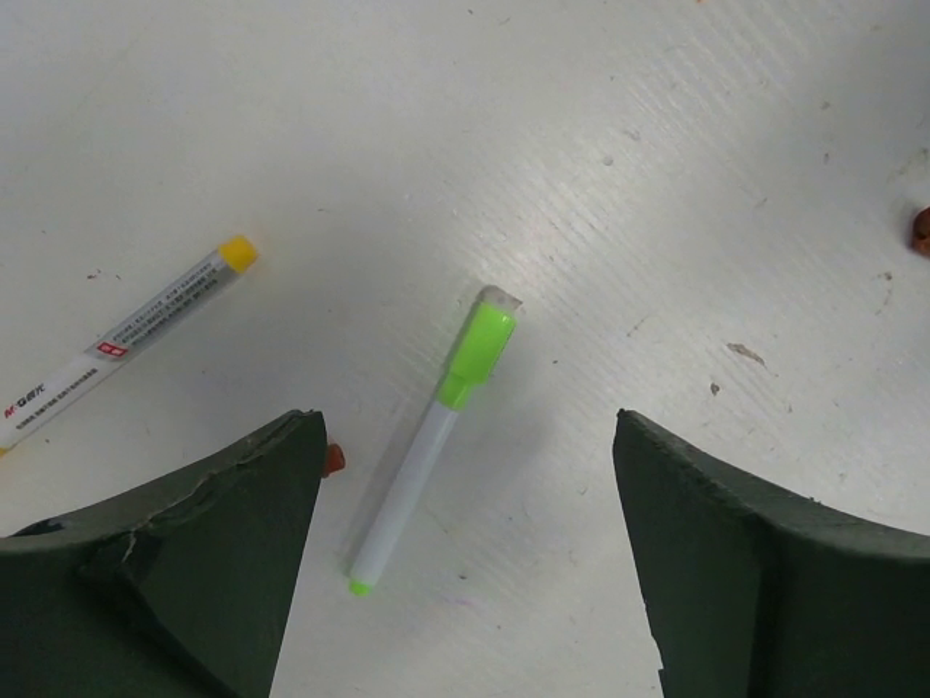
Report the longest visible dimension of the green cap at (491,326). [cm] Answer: ~4.0 centimetres
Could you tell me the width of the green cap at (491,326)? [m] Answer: ~0.013 metres
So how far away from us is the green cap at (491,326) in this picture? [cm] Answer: ~17.7 centimetres
